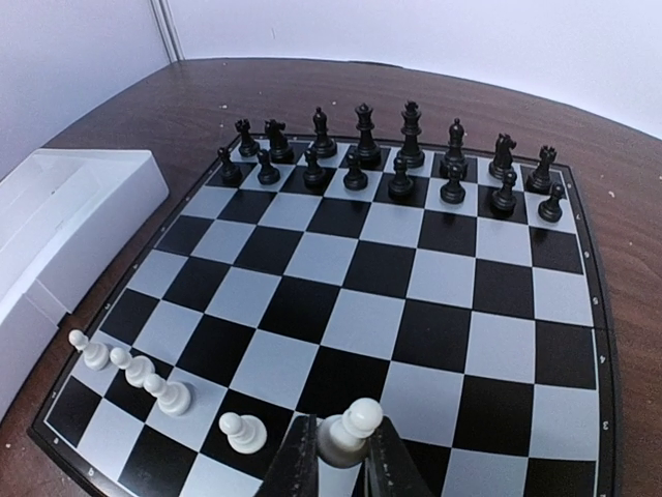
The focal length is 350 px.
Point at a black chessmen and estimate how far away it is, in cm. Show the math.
Location: (364, 129)
Endpoints: (367, 104), (368, 168)
Size in pixels = sqrt((368 - 367)^2 + (168 - 104)^2) = 64 px
Actual size ≈ 4.4 cm
Depth = focal length * actual size / size in pixels = 350 * 4.4 / 64 = 24.1 cm
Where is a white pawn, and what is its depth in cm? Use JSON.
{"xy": [350, 428], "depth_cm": 7.6}
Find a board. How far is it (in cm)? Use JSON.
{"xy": [409, 337], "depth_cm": 14.7}
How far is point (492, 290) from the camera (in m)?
0.158
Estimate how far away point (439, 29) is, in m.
0.378
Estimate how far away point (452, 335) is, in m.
0.145
